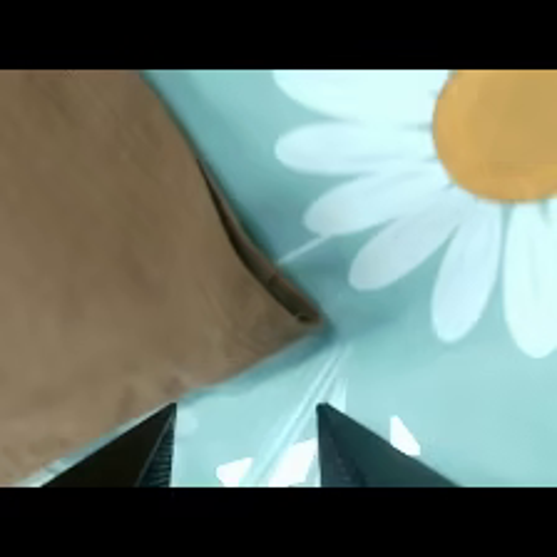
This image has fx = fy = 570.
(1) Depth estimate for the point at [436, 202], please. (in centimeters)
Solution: 15.8 centimeters
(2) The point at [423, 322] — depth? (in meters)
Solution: 0.177 meters
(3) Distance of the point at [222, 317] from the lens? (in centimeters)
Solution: 21.3 centimeters
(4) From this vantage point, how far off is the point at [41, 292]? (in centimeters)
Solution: 25.2 centimeters
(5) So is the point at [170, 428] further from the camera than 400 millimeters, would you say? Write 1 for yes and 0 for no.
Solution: 0
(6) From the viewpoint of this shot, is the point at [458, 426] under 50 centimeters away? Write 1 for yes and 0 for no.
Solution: 1
